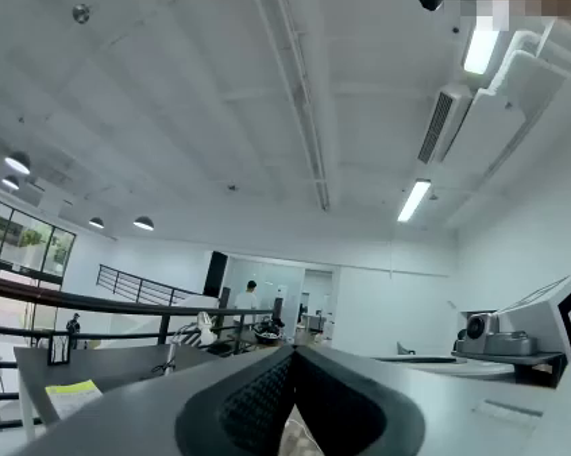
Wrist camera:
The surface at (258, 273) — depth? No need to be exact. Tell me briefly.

Approximately 583 cm.

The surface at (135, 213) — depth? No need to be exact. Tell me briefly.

Approximately 612 cm.

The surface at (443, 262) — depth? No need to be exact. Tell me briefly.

Approximately 343 cm.

